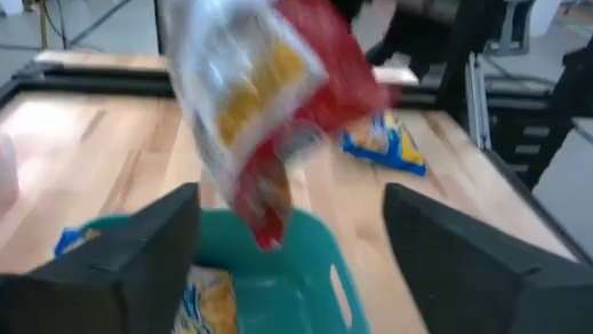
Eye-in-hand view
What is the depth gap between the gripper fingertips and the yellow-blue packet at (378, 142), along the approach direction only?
36.0 cm

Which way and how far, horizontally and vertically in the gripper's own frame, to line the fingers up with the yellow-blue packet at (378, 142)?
right: 14.6 cm, down: 12.2 cm

